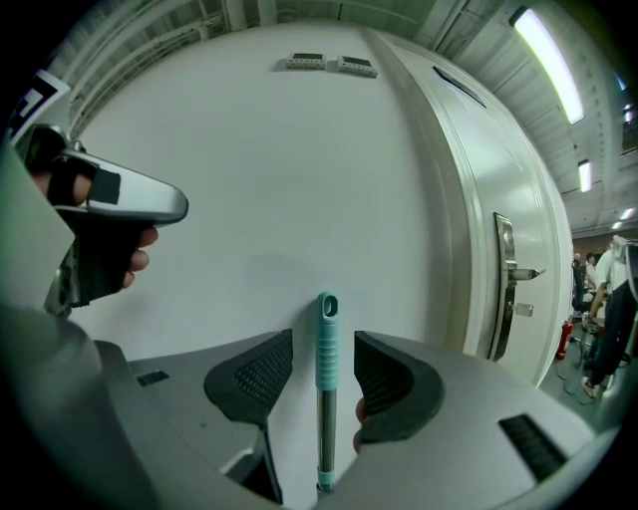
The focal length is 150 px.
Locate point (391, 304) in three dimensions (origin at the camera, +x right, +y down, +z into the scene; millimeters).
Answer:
(86, 60, 169)

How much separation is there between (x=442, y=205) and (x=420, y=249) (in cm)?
8.8

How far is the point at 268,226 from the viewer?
0.162 meters

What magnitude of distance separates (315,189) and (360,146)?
9.9 cm

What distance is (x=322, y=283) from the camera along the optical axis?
0.535ft

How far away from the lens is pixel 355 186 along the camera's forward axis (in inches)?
6.94

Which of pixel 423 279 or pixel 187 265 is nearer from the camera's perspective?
pixel 187 265

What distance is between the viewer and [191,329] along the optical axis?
14.2 cm

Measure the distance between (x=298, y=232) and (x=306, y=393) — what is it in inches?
7.83

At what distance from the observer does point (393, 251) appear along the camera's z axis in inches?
6.88

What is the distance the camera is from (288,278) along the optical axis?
0.525ft

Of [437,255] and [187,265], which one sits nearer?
[187,265]

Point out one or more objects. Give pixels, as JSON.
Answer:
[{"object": "mop handle", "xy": [326, 343]}]

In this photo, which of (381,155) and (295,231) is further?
(381,155)

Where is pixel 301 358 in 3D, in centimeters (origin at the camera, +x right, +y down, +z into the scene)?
(-2.2, 11.8, 15.2)

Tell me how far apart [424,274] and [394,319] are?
0.072 metres

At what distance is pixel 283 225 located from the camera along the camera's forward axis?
163 mm

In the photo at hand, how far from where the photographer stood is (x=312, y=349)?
15.5cm
